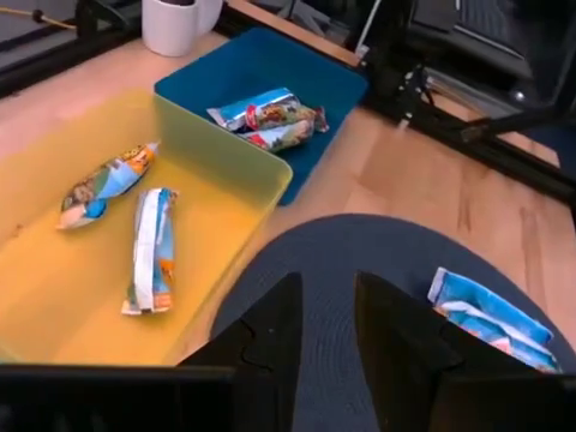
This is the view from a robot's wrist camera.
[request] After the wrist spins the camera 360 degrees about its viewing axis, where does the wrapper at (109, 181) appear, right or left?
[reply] Left
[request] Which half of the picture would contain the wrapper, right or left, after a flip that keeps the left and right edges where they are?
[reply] Left
